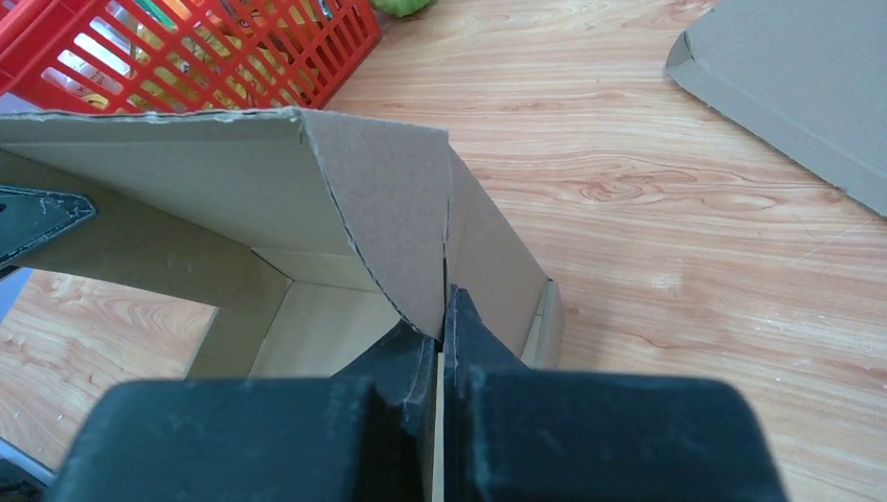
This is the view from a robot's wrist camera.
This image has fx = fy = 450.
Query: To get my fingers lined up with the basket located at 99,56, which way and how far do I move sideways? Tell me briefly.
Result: Should be 24.8 cm left.
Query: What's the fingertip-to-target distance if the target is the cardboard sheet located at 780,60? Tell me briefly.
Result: 36.3 cm.
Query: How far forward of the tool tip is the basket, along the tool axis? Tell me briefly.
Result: Estimated 23.9 cm.
